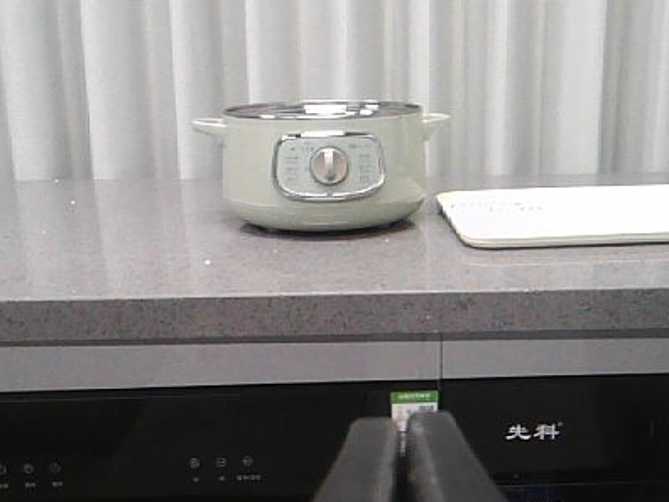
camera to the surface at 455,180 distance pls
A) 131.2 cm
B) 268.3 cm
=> A)
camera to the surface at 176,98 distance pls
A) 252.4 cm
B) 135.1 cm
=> B)
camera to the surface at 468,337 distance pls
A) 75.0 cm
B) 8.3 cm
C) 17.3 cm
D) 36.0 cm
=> A)
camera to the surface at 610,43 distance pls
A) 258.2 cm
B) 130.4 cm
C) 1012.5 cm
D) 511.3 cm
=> B)
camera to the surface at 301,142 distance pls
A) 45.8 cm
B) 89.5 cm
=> B)
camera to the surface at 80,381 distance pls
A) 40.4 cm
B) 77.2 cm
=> B)
